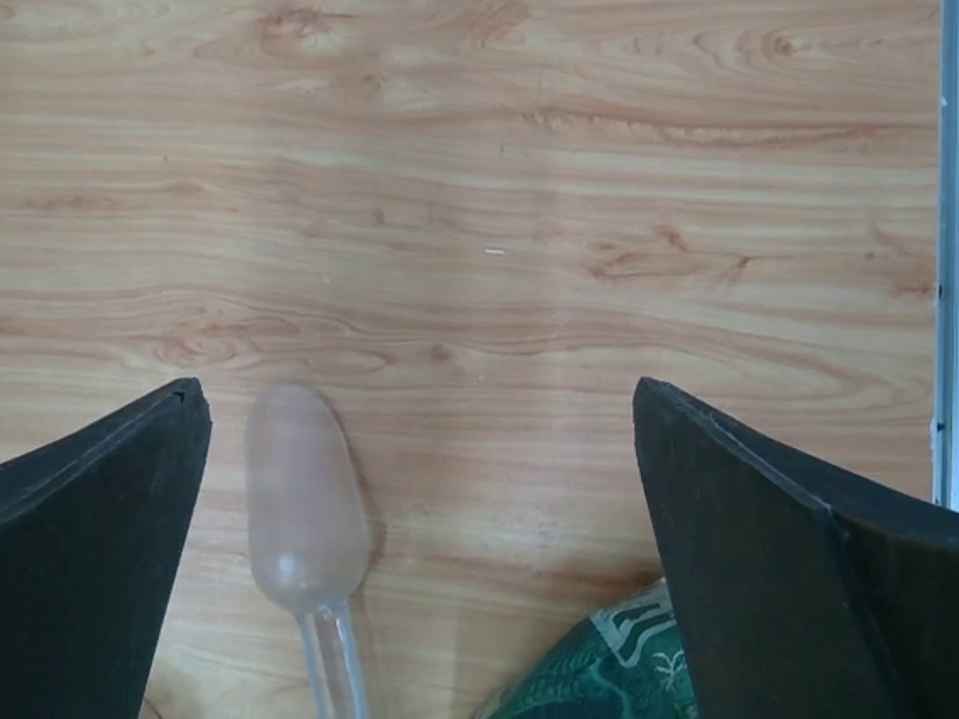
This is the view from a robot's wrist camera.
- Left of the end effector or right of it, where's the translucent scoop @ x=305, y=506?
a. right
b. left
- b
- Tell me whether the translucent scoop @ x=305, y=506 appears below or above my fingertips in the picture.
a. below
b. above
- a
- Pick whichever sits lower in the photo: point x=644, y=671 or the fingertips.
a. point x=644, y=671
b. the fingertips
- a
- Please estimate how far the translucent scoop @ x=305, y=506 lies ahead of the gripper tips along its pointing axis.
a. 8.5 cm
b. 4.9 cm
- a
